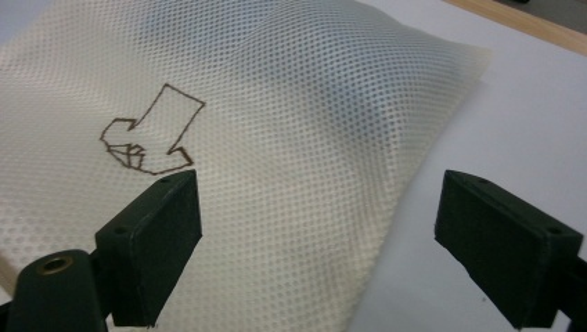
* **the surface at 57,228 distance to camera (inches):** 5.7
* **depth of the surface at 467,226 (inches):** 3.4
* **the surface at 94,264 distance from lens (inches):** 2.6
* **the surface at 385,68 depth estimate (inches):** 7.6
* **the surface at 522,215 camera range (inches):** 2.8
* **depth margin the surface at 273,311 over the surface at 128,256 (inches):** 2.9
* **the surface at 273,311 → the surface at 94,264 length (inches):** 3.6
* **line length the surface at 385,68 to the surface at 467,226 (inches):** 5.3
